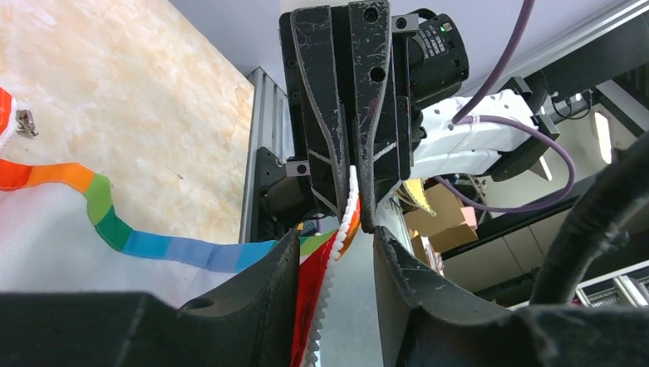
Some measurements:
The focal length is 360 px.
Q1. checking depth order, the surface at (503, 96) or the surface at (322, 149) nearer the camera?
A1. surface at (322, 149)

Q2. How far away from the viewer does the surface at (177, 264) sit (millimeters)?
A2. 296

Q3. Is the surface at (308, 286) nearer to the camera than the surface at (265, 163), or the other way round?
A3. surface at (308, 286)

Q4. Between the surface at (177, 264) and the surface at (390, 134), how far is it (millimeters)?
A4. 205

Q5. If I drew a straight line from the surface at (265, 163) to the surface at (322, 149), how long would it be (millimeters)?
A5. 310

